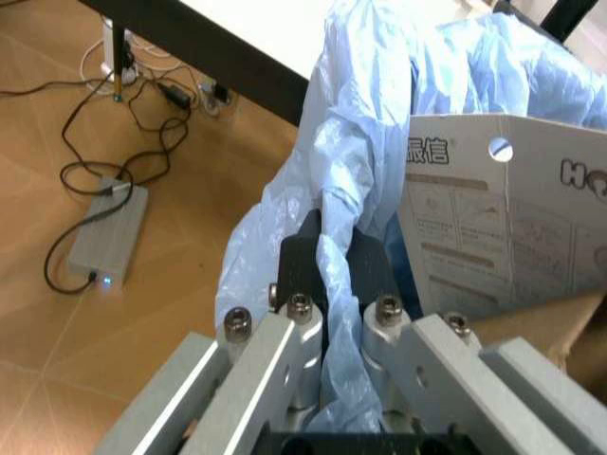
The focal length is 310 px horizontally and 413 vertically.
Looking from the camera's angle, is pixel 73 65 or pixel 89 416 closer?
pixel 89 416

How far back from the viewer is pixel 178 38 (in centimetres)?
25.0

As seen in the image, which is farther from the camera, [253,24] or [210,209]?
[210,209]

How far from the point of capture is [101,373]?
73.7cm

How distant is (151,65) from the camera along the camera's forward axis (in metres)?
1.326

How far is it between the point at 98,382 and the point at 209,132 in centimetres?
81.2

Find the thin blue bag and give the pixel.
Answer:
(351, 190)

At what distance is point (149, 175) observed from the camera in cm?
105.9

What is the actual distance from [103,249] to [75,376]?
0.820ft

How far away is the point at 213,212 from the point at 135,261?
0.291 meters

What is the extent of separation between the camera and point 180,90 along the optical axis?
130.0cm

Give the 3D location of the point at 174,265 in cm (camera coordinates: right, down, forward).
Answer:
(-39.3, 8.5, 94.2)

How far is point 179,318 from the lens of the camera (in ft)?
2.868

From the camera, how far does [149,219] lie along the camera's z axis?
98.1cm

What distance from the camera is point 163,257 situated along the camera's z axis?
0.940m

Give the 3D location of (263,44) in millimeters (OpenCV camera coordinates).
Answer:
(-29, -106, 233)

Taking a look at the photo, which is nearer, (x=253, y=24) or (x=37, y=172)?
(x=253, y=24)

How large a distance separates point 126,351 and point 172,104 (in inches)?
31.43
